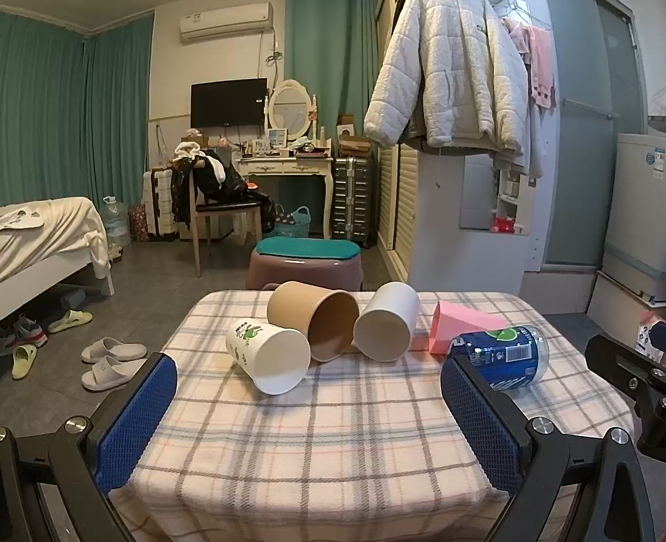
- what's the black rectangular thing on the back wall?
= a flat-screen TV
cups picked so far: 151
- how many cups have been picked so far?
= 151 cups
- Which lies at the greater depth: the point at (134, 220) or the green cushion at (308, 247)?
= point at (134, 220)
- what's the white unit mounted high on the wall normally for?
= cooling or heating the room
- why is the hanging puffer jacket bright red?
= it isn't, it's off-white
